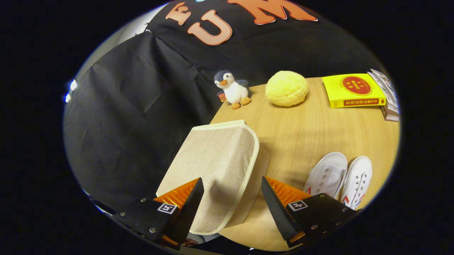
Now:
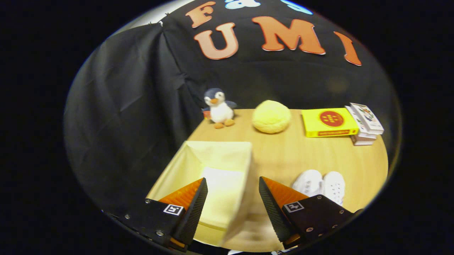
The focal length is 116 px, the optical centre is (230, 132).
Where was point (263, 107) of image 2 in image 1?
[273, 78]
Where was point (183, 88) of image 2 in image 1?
[198, 77]
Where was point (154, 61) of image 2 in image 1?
[161, 62]
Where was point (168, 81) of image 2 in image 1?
[182, 75]
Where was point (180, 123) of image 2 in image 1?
[205, 110]
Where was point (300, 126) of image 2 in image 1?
[322, 95]
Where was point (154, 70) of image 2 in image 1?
[165, 69]
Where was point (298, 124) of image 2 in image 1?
[320, 93]
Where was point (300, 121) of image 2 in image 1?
[322, 89]
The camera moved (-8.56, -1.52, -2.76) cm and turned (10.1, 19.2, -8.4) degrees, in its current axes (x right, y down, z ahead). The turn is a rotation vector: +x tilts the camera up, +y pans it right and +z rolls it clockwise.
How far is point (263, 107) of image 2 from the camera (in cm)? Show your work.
Same point in image 1: (273, 78)
Lens distortion: too large to triangulate
Depth by eye ≈ 46.0 cm
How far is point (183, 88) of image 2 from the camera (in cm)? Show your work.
Same point in image 1: (198, 77)
Lens distortion: too large to triangulate
Depth by eye ≈ 80.8 cm
